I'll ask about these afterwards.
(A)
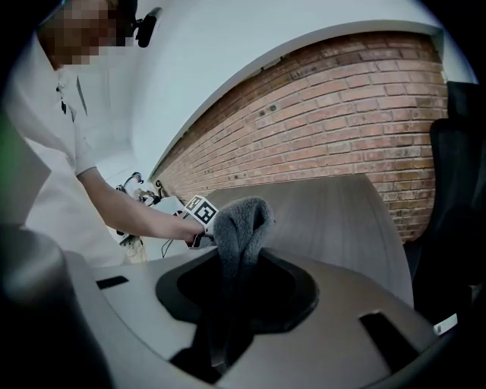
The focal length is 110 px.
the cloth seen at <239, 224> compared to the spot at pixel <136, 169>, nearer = cloth seen at <239, 224>
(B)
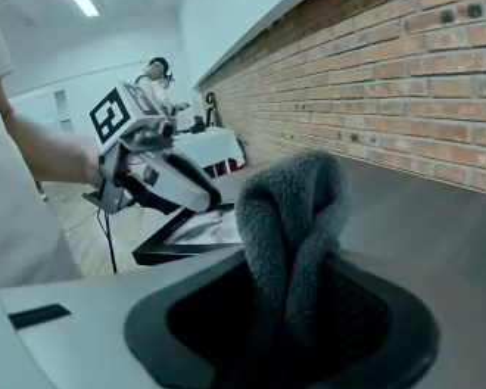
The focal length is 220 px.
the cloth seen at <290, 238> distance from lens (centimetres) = 9.7
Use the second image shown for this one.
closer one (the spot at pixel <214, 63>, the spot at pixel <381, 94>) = spot at pixel <381, 94>
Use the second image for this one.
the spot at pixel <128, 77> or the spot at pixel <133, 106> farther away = spot at pixel <128, 77>
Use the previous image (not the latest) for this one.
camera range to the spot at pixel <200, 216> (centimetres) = 32.4
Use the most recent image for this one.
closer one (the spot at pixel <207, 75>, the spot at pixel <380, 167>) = spot at pixel <380, 167>
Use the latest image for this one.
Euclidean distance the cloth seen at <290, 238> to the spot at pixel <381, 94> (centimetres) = 71.0
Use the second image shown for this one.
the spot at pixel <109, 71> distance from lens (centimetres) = 350.3
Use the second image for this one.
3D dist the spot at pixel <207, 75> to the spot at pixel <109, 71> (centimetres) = 222.2
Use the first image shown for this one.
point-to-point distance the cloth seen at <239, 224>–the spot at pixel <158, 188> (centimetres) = 350.0
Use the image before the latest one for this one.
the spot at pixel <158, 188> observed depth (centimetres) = 274.7
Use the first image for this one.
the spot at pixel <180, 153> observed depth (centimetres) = 136.5
